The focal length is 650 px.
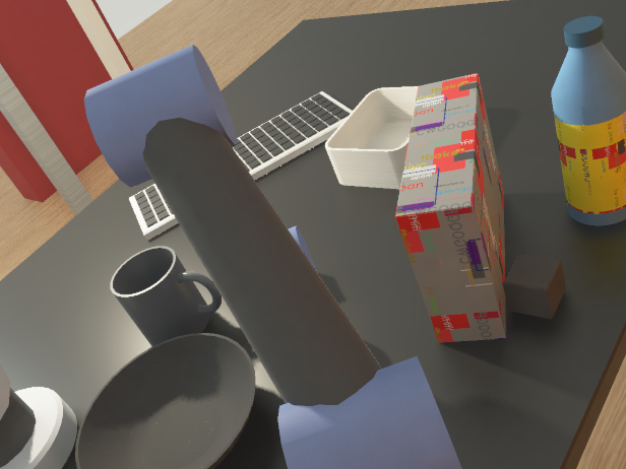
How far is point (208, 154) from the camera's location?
0.343 m

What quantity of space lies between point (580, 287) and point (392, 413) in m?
0.382

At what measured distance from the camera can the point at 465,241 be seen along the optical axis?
0.511 metres

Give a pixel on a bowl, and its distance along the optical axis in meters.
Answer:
(166, 418), 0.633 meters

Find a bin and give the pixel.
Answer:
[374,131]

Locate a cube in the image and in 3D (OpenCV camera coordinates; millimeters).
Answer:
(535, 285), at (189, 44, 559)

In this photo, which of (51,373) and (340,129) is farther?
(340,129)

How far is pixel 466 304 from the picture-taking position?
556 mm

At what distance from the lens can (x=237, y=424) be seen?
58.6cm

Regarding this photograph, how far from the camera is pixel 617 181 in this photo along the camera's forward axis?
23.94 inches

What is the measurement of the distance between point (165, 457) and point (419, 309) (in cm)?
27.9

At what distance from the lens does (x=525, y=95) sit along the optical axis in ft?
2.842

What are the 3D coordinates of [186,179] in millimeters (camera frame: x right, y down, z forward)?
(-66, -29, 338)

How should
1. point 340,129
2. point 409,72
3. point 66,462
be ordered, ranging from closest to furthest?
point 66,462
point 340,129
point 409,72

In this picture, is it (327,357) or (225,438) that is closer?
(327,357)

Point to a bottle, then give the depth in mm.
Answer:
(595, 128), 575 mm

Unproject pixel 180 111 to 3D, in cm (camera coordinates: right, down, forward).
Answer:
(-7.2, -6.7, 35.2)

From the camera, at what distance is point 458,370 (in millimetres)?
566

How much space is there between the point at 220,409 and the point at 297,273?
350mm

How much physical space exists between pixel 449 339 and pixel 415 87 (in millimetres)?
401

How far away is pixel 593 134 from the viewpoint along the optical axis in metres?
0.579
